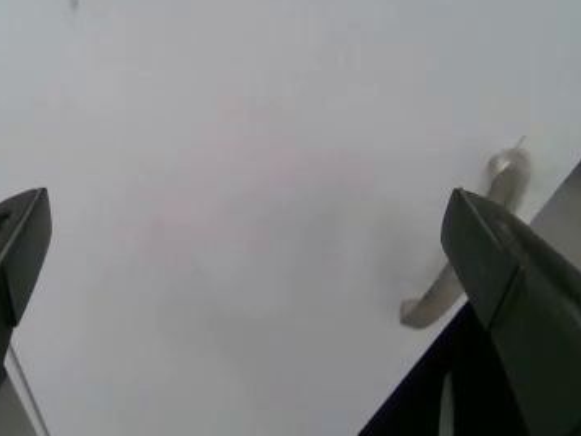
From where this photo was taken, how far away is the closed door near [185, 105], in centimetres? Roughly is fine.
Roughly 28 cm.
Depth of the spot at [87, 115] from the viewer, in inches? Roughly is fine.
12 in, roughly.
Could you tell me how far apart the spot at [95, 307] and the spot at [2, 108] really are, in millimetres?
185 mm or so.
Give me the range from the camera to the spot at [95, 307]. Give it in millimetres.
Approximately 419 mm.
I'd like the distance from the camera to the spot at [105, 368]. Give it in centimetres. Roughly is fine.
Estimated at 48 cm.
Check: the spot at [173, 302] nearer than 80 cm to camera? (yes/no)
Yes.
